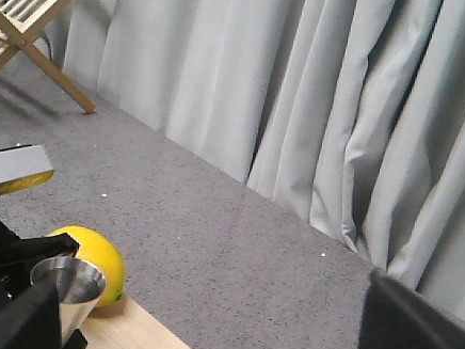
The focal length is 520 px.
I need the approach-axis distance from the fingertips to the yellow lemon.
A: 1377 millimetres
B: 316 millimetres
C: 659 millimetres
B
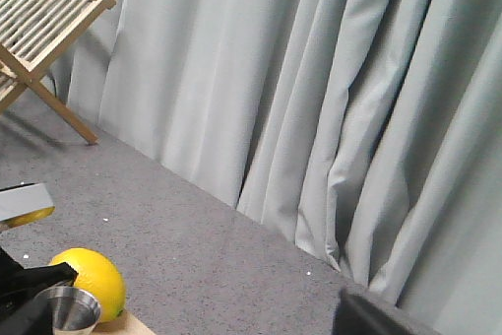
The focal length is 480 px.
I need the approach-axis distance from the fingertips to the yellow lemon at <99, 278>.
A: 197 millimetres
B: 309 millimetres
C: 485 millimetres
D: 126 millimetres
B
